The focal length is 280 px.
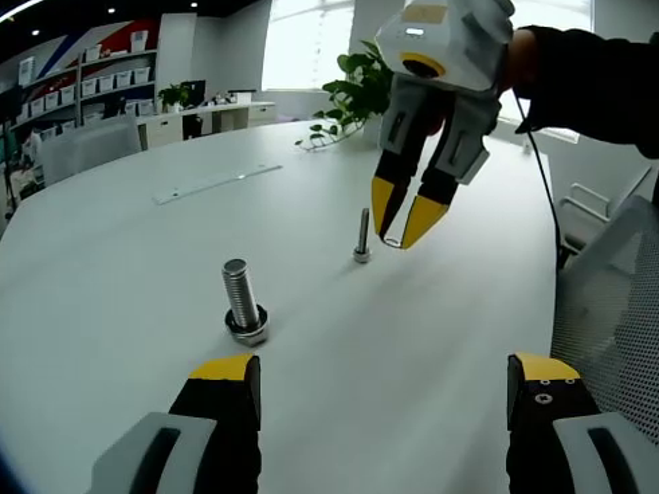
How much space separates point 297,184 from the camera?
532mm

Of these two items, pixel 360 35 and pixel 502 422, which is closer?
pixel 502 422

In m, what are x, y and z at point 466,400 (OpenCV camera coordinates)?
(0.094, 0.113, 0.165)

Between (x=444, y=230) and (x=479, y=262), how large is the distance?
0.087 m

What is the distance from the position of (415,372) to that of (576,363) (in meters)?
0.162

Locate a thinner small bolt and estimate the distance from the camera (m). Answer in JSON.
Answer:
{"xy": [361, 236], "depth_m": 0.302}

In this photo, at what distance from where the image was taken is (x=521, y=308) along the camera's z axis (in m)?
0.244

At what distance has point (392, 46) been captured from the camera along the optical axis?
12.6cm

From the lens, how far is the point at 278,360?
0.663ft

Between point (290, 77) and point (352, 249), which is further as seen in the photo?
point (290, 77)

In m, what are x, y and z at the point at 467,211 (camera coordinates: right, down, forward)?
(0.244, -0.063, 0.457)

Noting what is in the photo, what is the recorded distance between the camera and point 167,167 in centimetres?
64.8

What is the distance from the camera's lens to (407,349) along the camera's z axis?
0.695 ft

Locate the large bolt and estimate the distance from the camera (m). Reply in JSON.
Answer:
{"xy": [243, 300], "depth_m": 0.197}

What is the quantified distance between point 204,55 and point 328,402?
20.842ft

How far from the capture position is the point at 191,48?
4.119 meters

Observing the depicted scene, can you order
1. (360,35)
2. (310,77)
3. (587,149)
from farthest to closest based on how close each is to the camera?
(310,77) → (360,35) → (587,149)

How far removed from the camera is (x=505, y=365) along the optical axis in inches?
7.35

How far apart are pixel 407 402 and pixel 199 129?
13.179 ft
